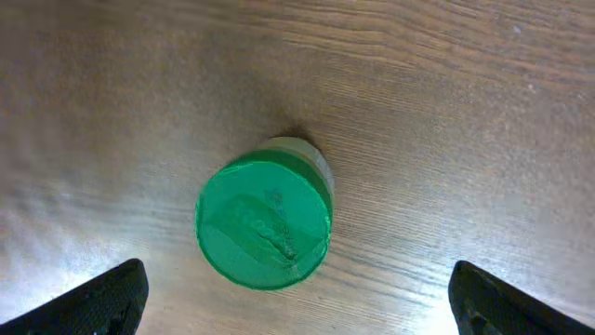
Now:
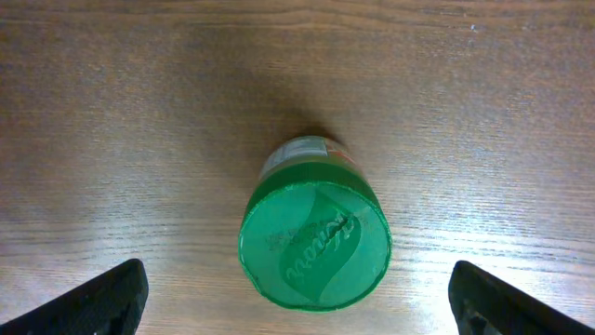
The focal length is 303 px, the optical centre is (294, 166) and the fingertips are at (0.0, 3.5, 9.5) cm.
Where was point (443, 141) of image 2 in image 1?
[485, 186]
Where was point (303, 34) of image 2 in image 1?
[374, 66]
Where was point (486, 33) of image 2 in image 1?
[542, 95]
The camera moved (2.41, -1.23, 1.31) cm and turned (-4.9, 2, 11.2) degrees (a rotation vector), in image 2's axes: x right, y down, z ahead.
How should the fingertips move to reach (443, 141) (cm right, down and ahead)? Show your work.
Match in image 1: (485, 186)
Lens distortion: small
Corrected for the turn = (485, 186) rotated by (4.9, -2, -11.2) degrees = (469, 124)
Shift in x = 469 - 443 = 26 px
Pixels from centre = 469 - 294 = 175 px
Depth = (focal length · move right - pixels from centre · move ahead) / shift = (303 · 2.41 - 175 · 1.31) / 26 = (730.23 - 229.25) / 26 = 500.98 / 26 = 19.3 cm
Right of the camera = (x - centre x) · depth / focal length = (443 - 294) · 19.3 / 303 = 9.5 cm
Down from the camera = (y - centre y) · depth / focal length = (141 - 166) · 19.3 / 303 = -1.6 cm
From the fingertips = (right, down, depth) - fingertips = (9.5, -1.6, 19.3) - (0.0, 3.5, 9.5) = (9.5, -5.1, 9.8) cm
Between the fingers? no
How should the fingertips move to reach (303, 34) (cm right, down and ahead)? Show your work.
Match in image 1: (374, 66)
Lens distortion: small
Corrected for the turn = (374, 66) rotated by (4.9, -2, -11.2) degrees = (341, 24)
Shift in x = 341 - 303 = 38 px
Pixels from centre = 341 - 294 = 47 px
Depth = (focal length · move right - pixels from centre · move ahead) / shift = (303 · 2.41 - 47 · 1.31) / 38 = (730.23 - 61.57) / 38 = 668.66 / 38 = 17.6 cm
Right of the camera = (x - centre x) · depth / focal length = (303 - 294) · 17.6 / 303 = 0.5 cm
Down from the camera = (y - centre y) · depth / focal length = (34 - 166) · 17.6 / 303 = -7.7 cm
From the fingertips = (right, down, depth) - fingertips = (0.5, -7.7, 17.6) - (0.0, 3.5, 9.5) = (0.5, -11.2, 8.1) cm
Between the fingers? no
